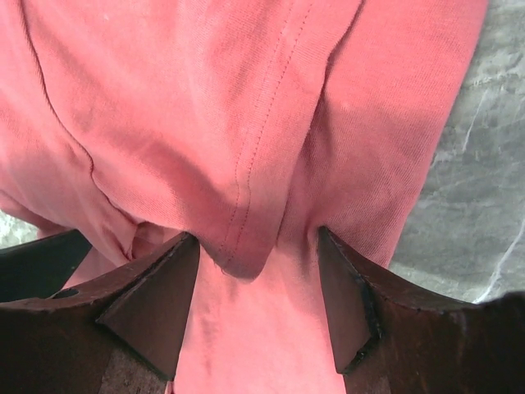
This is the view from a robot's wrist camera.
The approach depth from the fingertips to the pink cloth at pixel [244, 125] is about 1.6 cm.
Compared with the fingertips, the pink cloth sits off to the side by 0.4 cm to the left.
